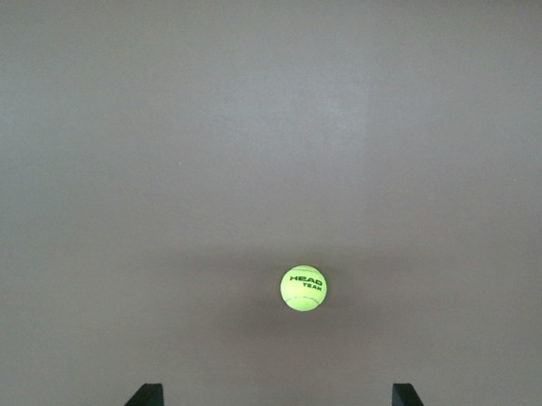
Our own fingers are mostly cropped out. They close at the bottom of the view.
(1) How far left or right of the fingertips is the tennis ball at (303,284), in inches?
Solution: The arm's lateral step to align the jaws with the tennis ball at (303,284) is 0.4 in right.
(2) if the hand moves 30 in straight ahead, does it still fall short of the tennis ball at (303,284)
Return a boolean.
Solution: false
